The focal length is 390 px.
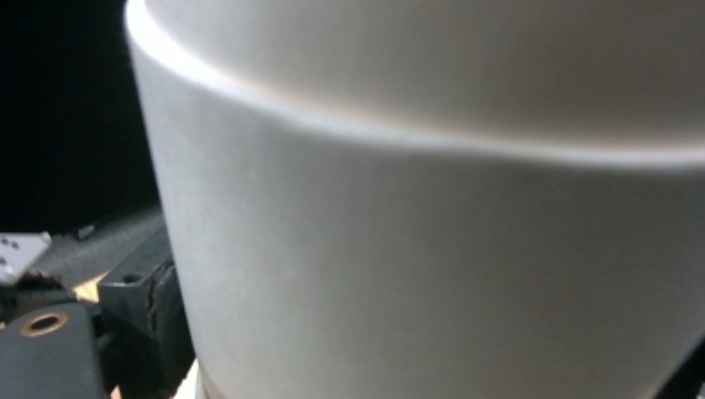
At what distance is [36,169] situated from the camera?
4.282ft

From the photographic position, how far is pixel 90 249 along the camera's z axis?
1.459 metres

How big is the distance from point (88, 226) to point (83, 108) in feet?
1.521

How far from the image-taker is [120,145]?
1447 mm

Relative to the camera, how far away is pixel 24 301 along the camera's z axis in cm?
32.9

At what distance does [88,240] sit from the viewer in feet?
4.886

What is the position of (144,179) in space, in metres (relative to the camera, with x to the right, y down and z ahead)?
(-0.839, -0.080, 1.564)

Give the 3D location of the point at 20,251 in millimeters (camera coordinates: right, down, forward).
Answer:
(-258, 40, 302)

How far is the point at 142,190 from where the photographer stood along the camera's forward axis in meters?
1.577

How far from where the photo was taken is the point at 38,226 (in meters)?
1.385

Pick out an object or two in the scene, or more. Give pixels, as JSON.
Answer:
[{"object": "white wall", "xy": [442, 249]}]

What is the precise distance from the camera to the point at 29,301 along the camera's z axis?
33.3 cm

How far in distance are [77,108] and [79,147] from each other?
0.141 meters
